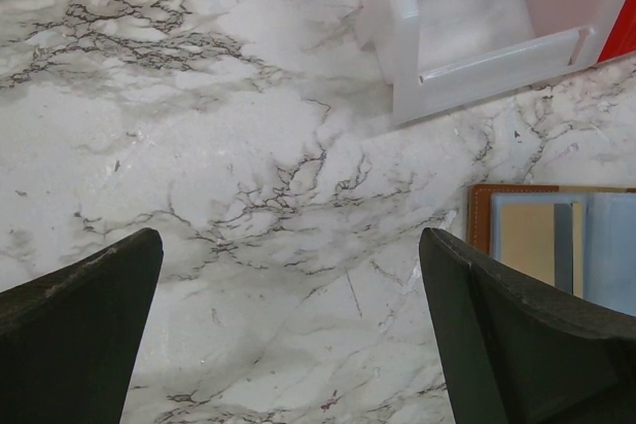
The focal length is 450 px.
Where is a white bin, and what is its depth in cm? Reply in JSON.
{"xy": [493, 2], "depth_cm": 27.1}
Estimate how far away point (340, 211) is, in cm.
26.7
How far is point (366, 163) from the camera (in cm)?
26.8
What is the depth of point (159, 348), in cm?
25.9
